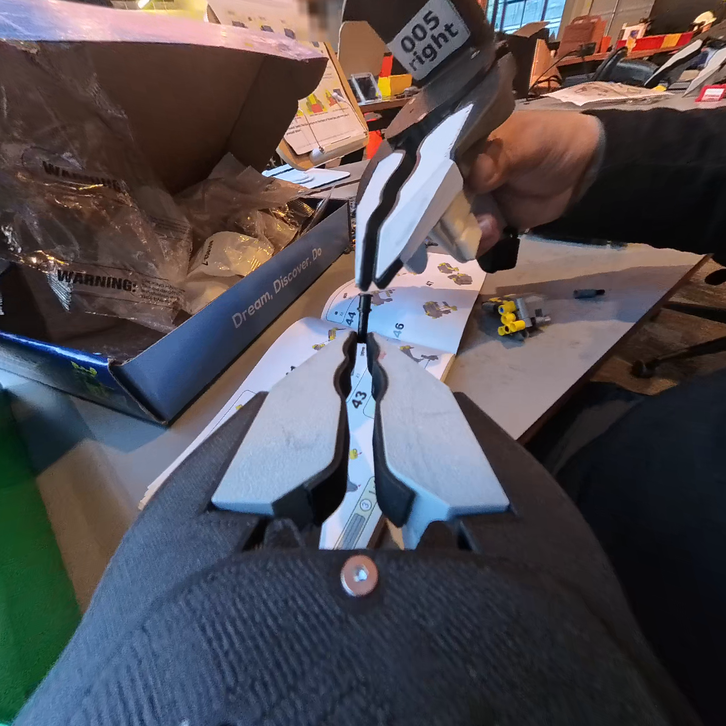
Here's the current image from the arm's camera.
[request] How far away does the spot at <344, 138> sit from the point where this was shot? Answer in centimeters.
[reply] 60.1
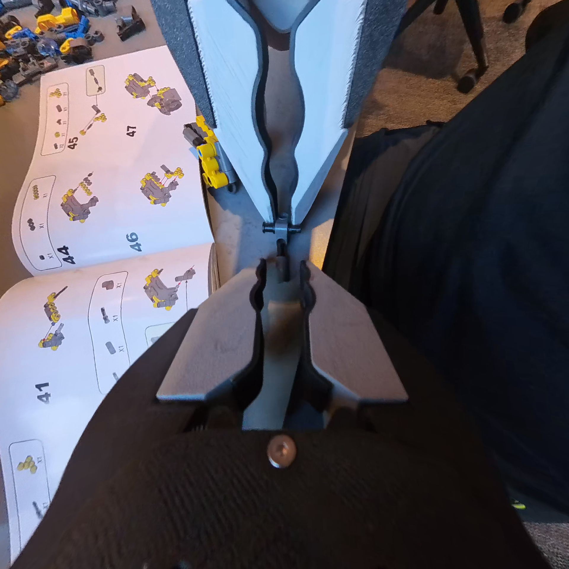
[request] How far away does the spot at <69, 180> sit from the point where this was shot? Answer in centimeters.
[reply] 16.6
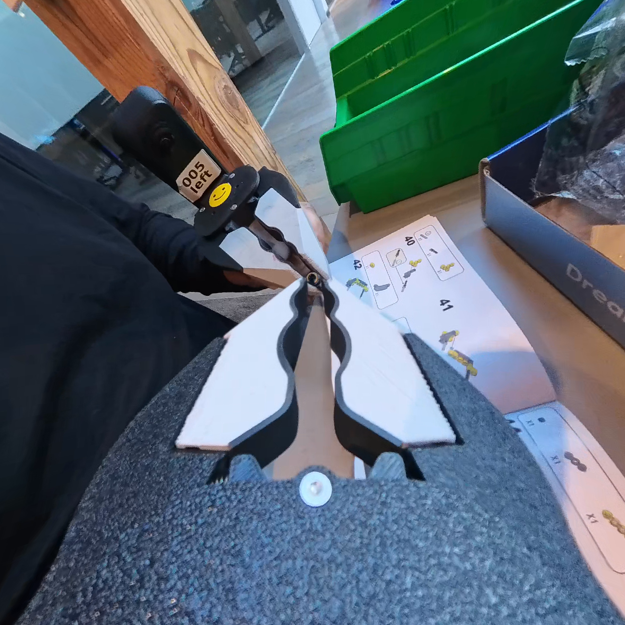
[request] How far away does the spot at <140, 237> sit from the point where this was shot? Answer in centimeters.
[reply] 38.4
